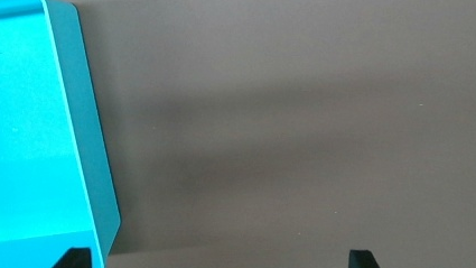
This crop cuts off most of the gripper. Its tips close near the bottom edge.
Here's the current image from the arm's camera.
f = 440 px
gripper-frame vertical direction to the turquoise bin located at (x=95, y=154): down
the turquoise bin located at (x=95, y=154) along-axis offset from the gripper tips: 35.6 cm
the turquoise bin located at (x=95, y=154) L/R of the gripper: left
